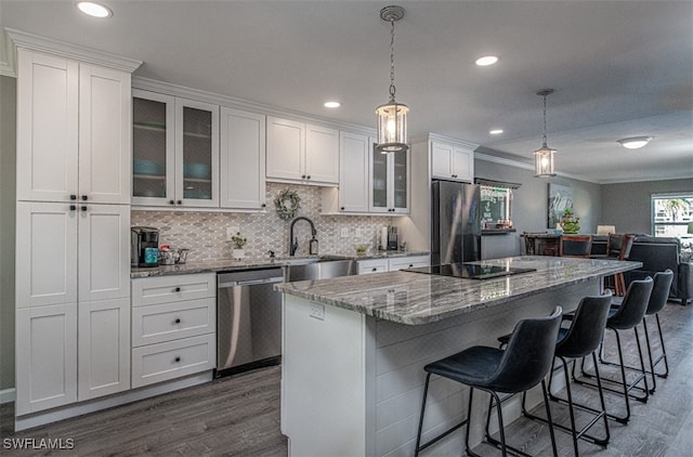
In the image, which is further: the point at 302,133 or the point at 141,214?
the point at 302,133

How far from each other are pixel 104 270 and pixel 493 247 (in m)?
5.89

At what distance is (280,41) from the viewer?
8.00ft

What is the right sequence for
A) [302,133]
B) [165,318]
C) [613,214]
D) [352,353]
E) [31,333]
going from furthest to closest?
[613,214]
[302,133]
[165,318]
[31,333]
[352,353]

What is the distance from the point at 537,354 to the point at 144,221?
3.08 metres

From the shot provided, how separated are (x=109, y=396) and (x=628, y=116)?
5393 mm

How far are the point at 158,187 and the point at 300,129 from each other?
1.53 meters

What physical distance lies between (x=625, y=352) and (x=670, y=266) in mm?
3346

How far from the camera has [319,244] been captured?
4512 mm

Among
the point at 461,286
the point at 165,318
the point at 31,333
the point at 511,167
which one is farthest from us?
the point at 511,167

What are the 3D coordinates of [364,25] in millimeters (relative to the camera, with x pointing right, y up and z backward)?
(102, 1161, -2229)

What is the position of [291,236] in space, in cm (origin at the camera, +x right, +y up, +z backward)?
(-58, -9, -414)

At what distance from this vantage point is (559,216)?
883 cm

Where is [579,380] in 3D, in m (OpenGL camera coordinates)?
(1.87, -1.22, -3.12)

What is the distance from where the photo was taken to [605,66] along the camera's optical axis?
2.81 m

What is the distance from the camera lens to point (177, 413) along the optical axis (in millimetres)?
2600

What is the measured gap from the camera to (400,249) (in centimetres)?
511

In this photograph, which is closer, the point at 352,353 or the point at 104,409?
the point at 352,353

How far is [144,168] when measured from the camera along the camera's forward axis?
306 cm

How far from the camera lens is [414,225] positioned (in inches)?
199

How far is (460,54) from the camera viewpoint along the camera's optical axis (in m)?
2.61

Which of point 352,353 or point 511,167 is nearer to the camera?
point 352,353

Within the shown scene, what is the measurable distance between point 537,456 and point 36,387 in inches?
117
